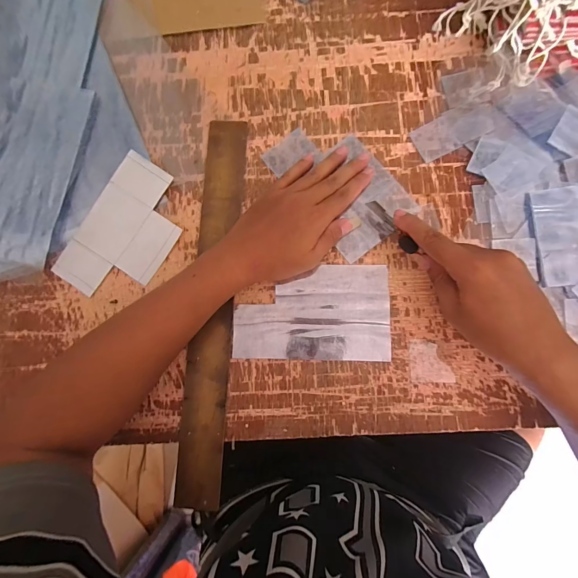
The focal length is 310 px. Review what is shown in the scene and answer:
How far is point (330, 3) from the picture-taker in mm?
404

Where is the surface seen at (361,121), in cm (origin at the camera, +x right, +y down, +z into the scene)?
(8.8, -20.6, 37.5)

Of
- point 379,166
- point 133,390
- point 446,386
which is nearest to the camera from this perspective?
point 133,390

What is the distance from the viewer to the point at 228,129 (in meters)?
0.376

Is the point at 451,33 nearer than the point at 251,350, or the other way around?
the point at 251,350

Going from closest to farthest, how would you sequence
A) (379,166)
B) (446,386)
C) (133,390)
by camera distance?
1. (133,390)
2. (446,386)
3. (379,166)

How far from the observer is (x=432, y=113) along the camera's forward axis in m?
0.373

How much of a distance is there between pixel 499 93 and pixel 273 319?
385mm

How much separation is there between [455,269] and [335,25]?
1.185 feet

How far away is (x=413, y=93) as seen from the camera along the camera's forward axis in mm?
380

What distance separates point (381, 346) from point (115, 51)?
1.635 ft

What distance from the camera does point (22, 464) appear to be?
9.71 inches

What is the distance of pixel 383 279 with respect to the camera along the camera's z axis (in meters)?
0.343

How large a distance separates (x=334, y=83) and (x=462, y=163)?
187 millimetres

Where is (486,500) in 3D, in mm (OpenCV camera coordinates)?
(319, 342, 494)

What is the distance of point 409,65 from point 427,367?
371mm

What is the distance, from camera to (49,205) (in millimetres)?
357

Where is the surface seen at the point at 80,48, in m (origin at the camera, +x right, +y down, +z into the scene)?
(-0.264, -0.305, 0.388)

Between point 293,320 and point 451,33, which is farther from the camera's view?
point 451,33

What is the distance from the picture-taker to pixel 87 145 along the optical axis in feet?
1.214

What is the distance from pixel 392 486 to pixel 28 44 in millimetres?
802

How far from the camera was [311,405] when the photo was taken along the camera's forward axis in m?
0.330
